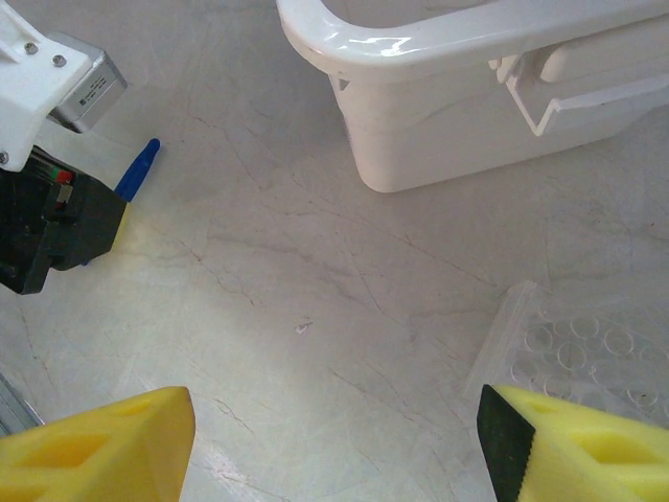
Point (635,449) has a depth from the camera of 66 mm.
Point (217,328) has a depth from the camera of 278 mm.
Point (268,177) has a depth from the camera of 302 mm.
